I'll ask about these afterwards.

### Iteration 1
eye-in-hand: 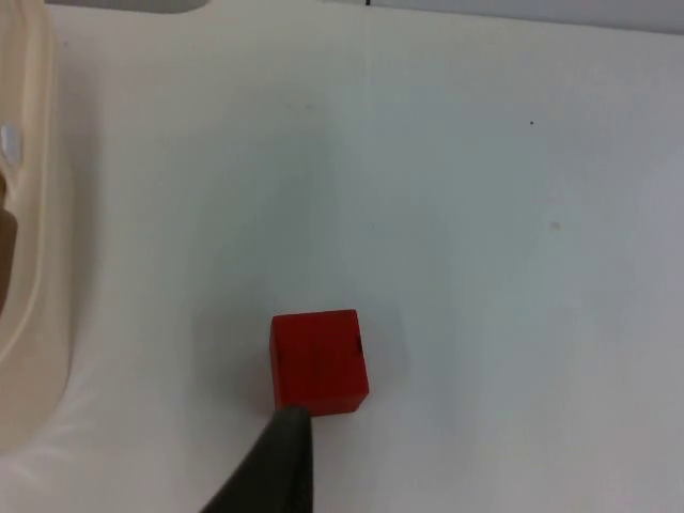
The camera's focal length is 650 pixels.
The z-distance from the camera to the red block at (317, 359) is 35.5cm.
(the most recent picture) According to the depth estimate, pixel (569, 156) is 50.9cm from the camera.

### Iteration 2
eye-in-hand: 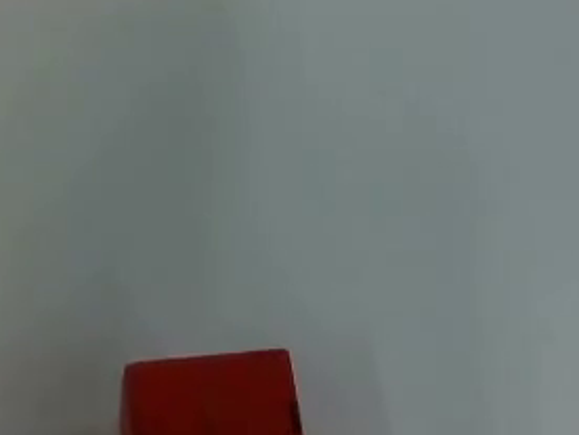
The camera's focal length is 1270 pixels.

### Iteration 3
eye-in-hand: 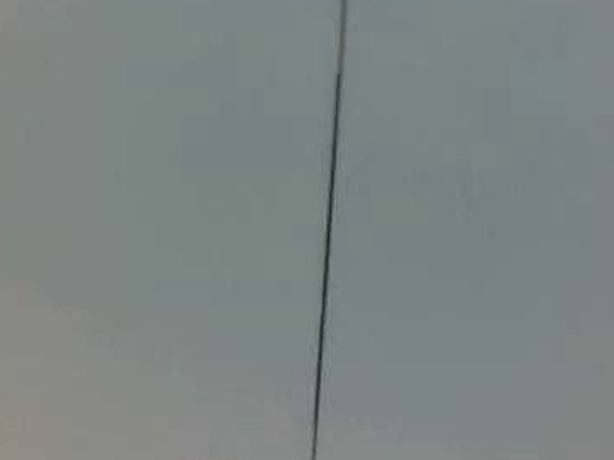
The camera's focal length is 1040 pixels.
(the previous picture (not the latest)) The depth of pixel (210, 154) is 46.1cm.
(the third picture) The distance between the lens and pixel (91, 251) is 69.3cm.
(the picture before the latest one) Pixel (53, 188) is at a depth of 44.5cm.
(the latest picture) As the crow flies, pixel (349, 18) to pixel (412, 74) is 5.7cm.
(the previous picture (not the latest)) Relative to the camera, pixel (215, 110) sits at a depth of 47.0cm.
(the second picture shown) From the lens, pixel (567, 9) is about 51.8cm away.
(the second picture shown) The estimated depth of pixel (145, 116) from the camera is 46.5cm.
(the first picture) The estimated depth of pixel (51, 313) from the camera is 34.2cm.
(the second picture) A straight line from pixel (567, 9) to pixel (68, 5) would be 19.8cm long.
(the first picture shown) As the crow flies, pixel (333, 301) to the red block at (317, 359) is 7.9cm.
